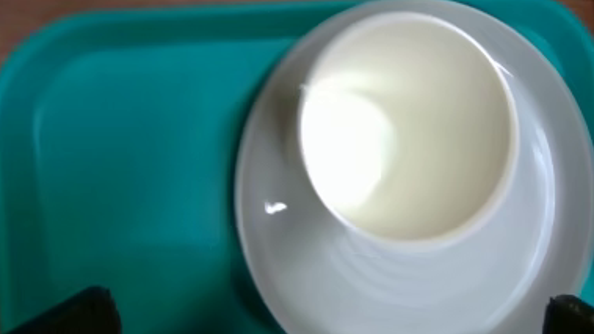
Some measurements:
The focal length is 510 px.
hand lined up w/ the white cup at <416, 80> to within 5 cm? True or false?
true
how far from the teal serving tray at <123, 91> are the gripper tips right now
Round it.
17 cm, roughly.
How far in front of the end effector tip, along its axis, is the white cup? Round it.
Close to 11 cm.
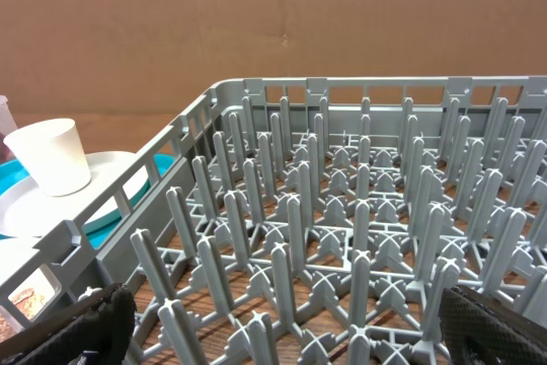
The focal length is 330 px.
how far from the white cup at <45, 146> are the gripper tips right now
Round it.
42 cm, roughly.
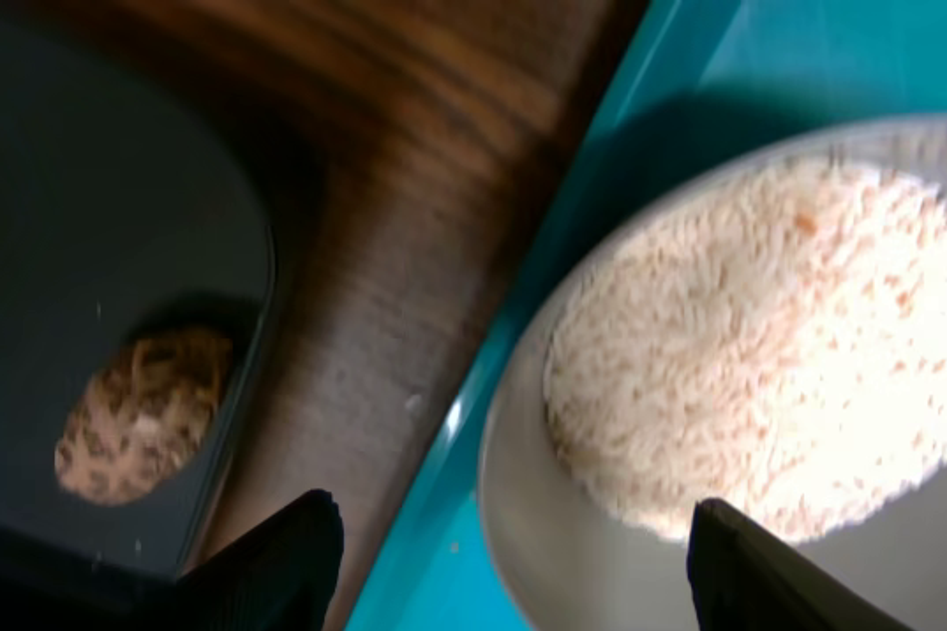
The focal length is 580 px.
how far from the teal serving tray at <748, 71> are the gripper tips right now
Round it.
10 cm, roughly.
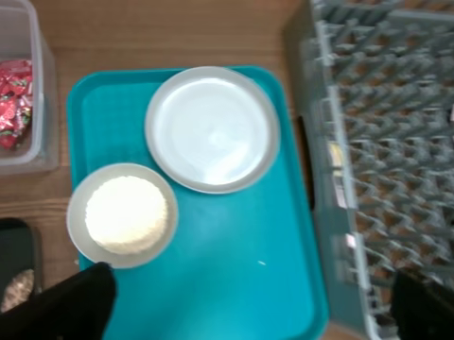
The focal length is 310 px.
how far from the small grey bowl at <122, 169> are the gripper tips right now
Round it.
33 cm, roughly.
